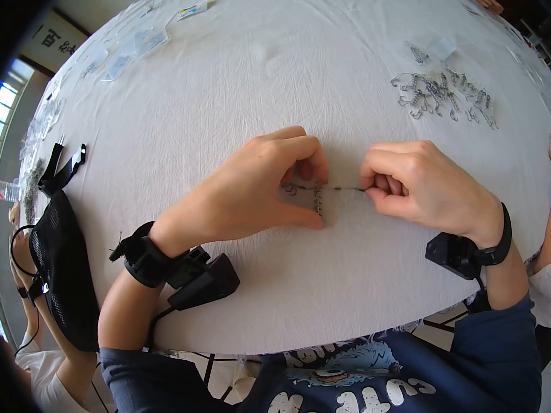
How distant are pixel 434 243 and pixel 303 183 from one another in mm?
140

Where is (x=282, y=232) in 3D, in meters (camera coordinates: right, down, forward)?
(0.006, 0.023, 0.191)

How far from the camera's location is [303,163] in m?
0.19

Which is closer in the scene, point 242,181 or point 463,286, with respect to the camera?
point 242,181

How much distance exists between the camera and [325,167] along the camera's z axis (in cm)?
17.3

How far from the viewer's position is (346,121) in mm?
196

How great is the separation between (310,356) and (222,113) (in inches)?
15.43

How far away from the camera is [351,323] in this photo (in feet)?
0.56

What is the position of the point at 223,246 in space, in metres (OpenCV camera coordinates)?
(-0.050, 0.038, 0.195)

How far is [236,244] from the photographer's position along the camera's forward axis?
0.19m

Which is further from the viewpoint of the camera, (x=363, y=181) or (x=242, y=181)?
(x=363, y=181)

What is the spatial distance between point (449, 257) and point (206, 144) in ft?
0.86

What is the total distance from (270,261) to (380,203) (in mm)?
110

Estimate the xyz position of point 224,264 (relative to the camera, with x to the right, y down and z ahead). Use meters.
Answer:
(-0.043, 0.047, 0.166)

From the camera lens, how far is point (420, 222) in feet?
0.45

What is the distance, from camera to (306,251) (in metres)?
0.19

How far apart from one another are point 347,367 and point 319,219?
274mm

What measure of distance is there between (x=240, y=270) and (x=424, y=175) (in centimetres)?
17.2

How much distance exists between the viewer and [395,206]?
15.0 cm

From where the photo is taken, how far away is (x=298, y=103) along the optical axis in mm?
204
